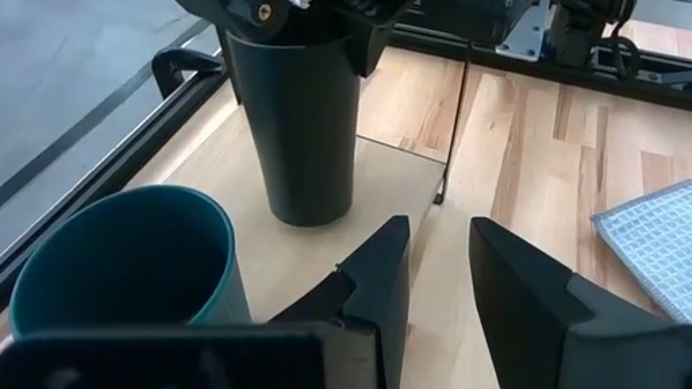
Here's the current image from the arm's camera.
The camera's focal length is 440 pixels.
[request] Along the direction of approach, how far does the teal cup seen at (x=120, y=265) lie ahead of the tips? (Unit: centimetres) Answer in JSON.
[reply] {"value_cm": 8.3}
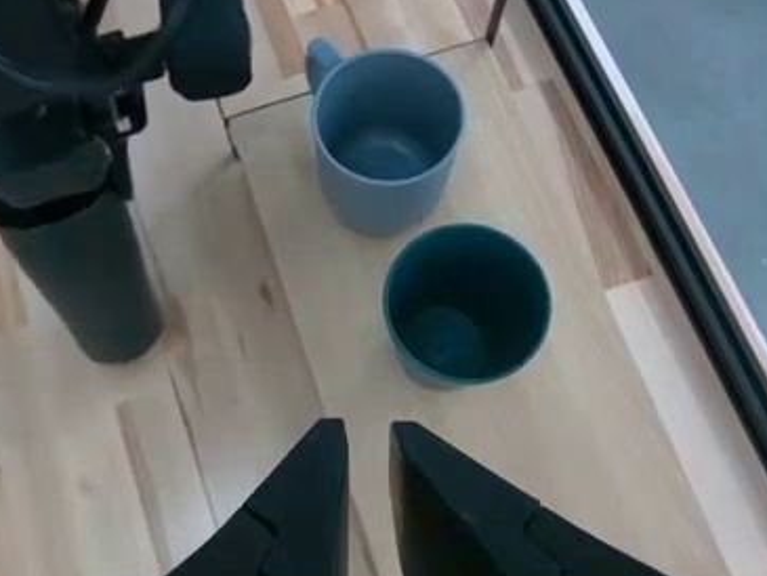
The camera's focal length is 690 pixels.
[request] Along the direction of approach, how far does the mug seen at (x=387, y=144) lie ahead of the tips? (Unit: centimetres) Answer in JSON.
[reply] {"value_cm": 39.0}
